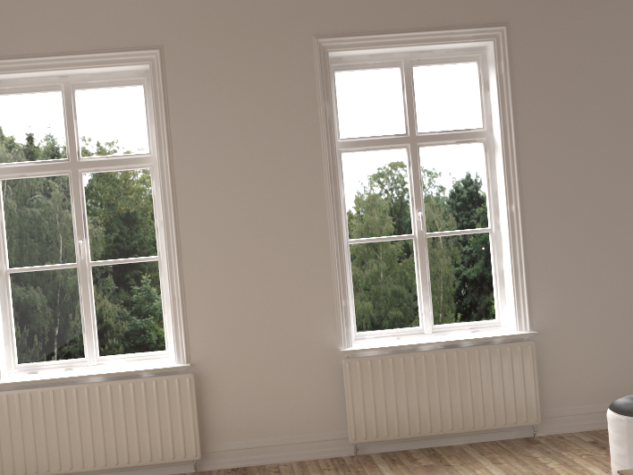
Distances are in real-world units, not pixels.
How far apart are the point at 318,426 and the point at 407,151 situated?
1847 mm

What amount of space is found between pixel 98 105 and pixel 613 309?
353 cm

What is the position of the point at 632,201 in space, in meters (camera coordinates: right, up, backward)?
(2.01, 0.23, -5.19)

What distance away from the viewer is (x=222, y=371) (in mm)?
4849

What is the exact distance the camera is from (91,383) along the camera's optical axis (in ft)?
15.3

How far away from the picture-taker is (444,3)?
505 cm

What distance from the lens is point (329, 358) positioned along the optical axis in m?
4.93

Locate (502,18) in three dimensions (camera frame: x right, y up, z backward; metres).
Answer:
(1.17, 1.38, -5.10)

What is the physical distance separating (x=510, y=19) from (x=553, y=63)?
393 millimetres

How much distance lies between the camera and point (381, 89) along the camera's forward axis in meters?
5.21

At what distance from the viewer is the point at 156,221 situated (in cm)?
499

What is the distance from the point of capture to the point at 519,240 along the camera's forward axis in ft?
16.7

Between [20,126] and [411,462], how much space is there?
3.17m

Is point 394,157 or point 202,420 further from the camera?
point 394,157

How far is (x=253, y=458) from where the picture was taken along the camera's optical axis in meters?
4.85

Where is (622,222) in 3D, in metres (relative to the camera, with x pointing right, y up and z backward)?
(1.95, 0.09, -5.18)

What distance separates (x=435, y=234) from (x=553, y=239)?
734mm

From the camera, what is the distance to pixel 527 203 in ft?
16.7

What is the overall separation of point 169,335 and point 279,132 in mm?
1453

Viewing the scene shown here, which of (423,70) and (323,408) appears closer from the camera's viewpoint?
(323,408)

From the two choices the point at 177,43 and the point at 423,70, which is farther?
the point at 423,70
